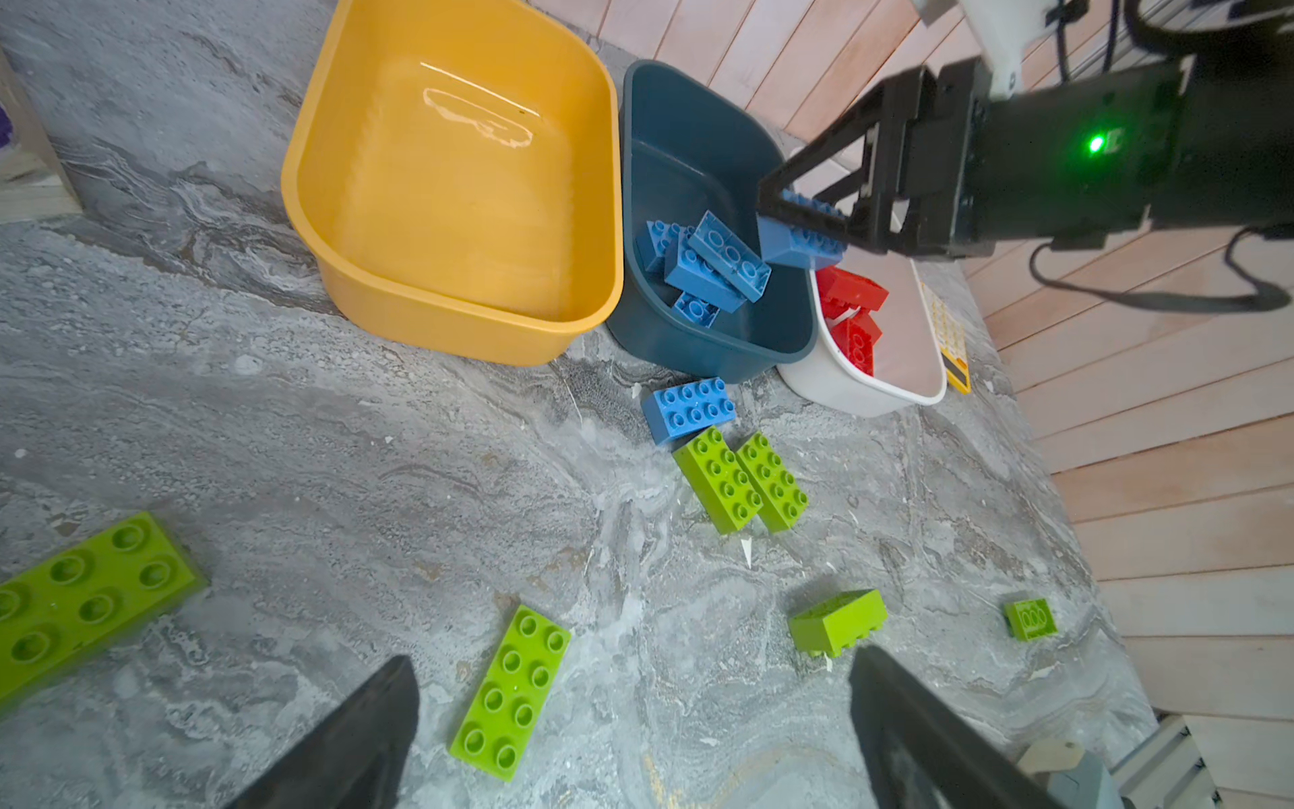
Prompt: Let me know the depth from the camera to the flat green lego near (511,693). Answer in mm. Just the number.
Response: 214

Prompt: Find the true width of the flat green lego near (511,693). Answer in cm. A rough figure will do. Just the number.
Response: 3

